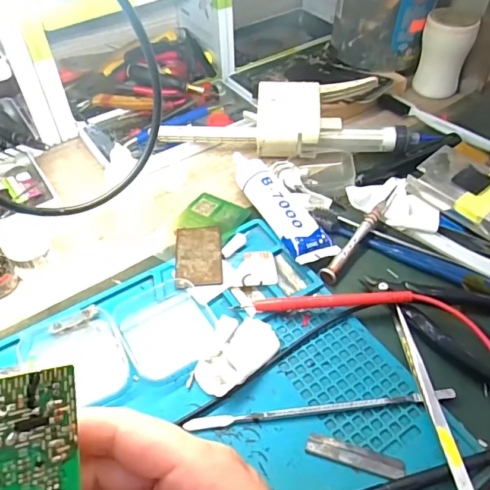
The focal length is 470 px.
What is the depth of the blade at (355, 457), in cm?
28.0
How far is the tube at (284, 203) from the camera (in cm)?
41.3
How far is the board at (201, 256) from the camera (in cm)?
37.9
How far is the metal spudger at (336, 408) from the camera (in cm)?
29.8
